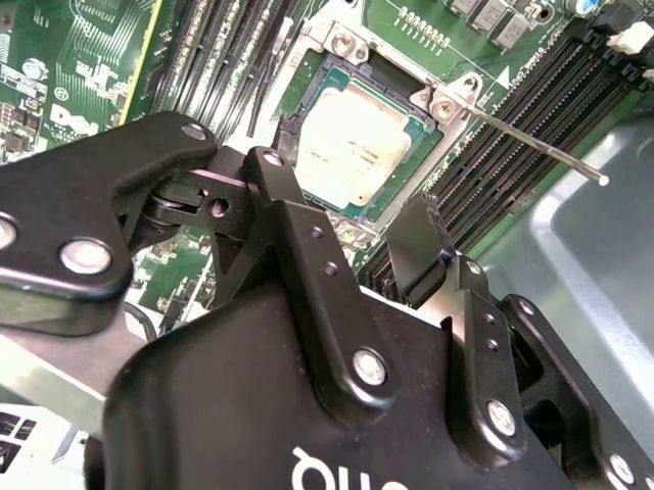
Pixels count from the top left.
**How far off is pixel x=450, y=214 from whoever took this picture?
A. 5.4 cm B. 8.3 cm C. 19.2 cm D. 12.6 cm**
C

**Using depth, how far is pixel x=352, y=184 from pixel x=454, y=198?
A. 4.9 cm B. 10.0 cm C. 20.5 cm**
A

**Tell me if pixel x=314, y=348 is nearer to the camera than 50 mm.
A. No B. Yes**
A

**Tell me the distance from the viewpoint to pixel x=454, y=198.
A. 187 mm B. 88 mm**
A

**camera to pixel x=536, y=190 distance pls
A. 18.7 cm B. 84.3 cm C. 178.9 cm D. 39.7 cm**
A

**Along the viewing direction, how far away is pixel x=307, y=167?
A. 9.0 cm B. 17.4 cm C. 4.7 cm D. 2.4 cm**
B

